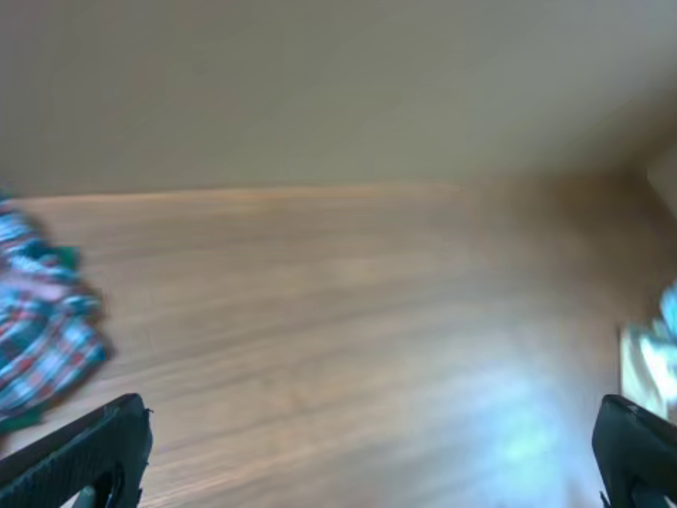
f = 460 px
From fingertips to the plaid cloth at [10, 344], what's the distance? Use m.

Approx. 0.435 m.

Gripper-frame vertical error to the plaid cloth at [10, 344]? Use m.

0.171 m down.

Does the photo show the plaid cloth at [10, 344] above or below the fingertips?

Above.

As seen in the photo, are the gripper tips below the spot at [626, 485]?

No.

